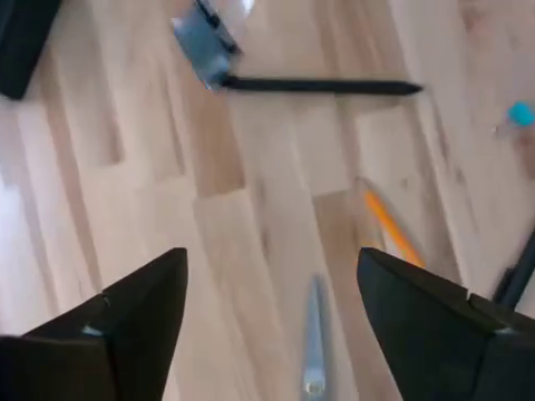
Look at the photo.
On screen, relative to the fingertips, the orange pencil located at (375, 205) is higher.
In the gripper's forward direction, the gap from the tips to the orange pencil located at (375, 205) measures 14.6 cm.
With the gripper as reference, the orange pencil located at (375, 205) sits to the right.
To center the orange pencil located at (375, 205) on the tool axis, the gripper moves 8.1 cm right and 3.4 cm down.
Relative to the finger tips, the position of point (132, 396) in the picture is lower.
